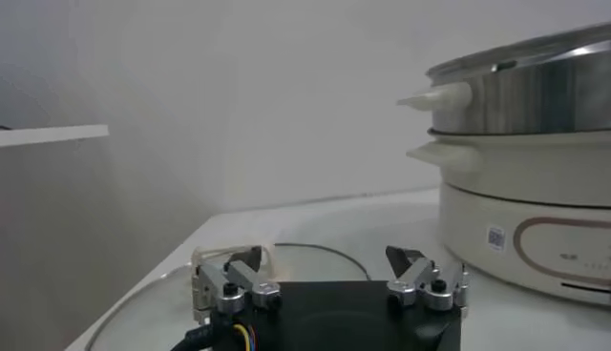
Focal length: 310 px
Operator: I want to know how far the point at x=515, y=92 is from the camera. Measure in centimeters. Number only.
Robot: 24.9
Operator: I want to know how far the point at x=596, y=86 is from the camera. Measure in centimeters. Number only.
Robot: 21.3
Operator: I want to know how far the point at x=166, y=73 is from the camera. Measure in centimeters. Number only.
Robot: 65.3
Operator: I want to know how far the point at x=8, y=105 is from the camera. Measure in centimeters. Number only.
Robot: 68.4
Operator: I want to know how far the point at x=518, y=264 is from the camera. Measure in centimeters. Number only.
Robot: 27.6
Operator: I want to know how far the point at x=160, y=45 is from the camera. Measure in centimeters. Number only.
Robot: 64.1
